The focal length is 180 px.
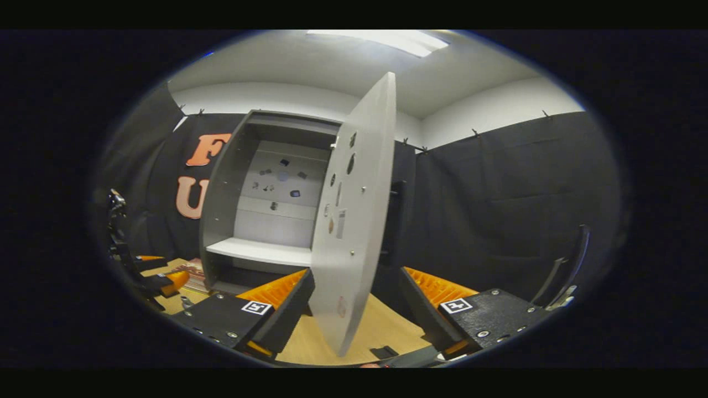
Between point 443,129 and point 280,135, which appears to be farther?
point 443,129

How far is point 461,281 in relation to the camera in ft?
2.545

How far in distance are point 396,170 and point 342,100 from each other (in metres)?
1.250

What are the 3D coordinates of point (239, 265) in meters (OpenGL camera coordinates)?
(-0.573, -0.347, -0.689)

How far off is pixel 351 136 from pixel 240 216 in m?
0.677

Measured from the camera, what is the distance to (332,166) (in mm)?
481

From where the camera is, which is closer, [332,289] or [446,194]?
[332,289]

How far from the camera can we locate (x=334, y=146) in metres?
0.549

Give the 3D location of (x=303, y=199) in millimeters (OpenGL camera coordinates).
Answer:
(-247, 23, -816)

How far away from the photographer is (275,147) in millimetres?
791

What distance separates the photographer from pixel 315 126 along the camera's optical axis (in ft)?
2.025

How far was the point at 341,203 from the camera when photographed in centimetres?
28.7

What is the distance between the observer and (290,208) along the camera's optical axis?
79.2 centimetres

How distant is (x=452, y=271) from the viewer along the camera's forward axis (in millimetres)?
852

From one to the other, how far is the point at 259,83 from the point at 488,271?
2724 millimetres

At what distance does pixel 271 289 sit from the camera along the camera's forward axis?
0.099 meters

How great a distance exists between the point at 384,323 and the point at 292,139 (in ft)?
3.320

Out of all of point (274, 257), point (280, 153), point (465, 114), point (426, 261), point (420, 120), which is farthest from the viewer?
point (420, 120)

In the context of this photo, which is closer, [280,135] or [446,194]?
[280,135]

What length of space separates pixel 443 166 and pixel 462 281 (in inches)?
35.17

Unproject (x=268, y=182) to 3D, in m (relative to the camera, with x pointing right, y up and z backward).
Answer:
(-0.413, 0.113, -0.765)

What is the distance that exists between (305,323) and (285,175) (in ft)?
2.451

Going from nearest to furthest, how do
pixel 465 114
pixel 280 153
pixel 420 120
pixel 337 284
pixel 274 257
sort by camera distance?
pixel 337 284
pixel 274 257
pixel 280 153
pixel 465 114
pixel 420 120
